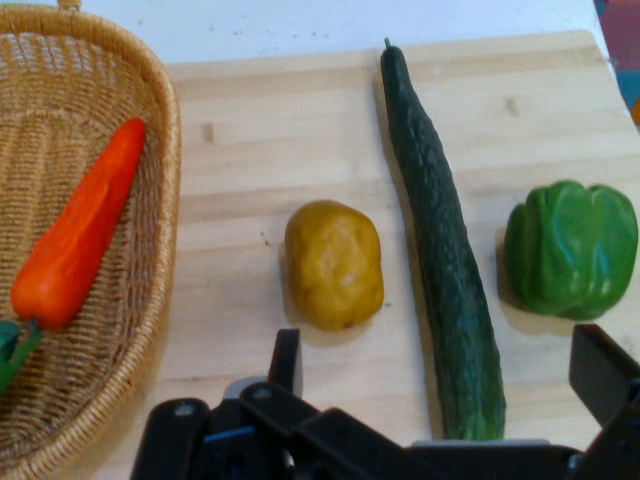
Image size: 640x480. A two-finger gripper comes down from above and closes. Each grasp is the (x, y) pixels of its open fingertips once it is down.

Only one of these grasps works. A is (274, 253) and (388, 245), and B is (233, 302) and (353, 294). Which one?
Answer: A

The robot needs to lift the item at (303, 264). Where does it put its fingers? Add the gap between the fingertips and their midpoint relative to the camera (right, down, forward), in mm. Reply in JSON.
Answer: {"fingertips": [[271, 276], [396, 262]], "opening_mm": 83, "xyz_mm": [9, 20, 399]}

